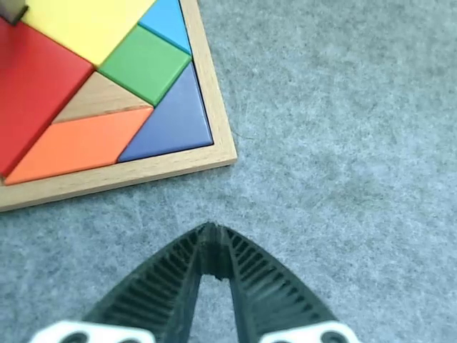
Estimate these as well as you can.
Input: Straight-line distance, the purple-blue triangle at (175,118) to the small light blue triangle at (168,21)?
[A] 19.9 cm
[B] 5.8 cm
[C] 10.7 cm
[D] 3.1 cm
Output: B
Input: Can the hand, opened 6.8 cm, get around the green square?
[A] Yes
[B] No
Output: A
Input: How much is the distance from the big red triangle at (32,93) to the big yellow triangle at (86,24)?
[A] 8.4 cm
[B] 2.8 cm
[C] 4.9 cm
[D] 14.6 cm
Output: C
